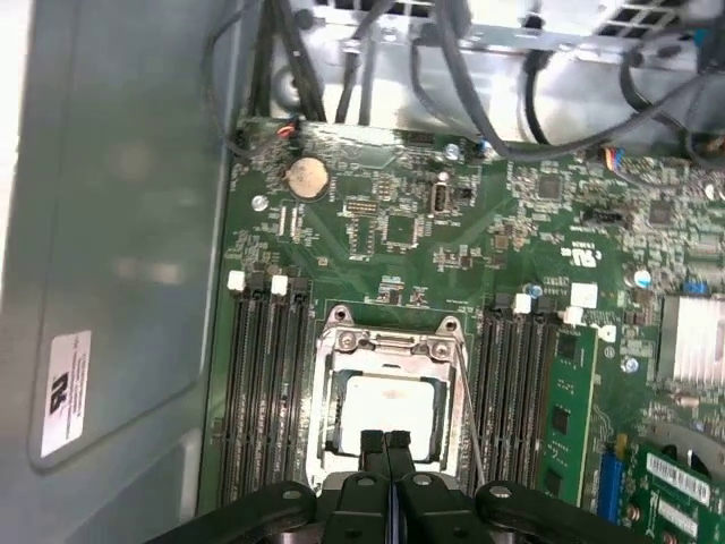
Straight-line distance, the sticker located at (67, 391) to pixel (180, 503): 12.8 cm.
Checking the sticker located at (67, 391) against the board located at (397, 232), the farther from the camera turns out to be the board.
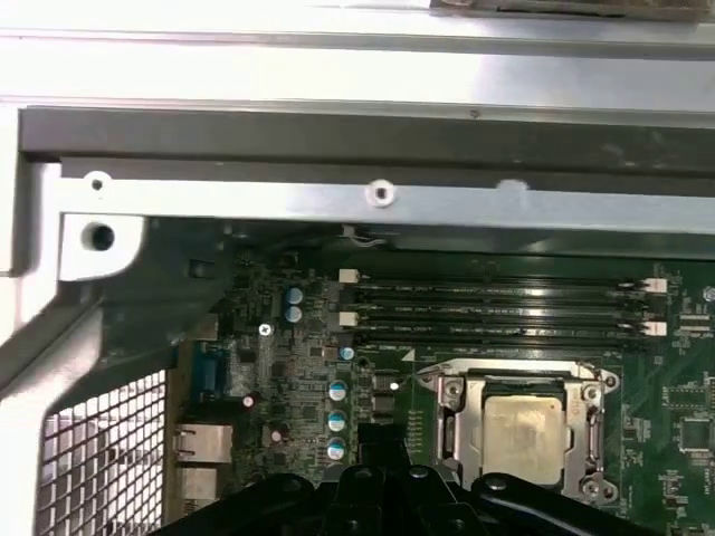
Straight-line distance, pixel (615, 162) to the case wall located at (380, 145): 4.1 cm.
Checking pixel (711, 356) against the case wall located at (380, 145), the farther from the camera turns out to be pixel (711, 356).
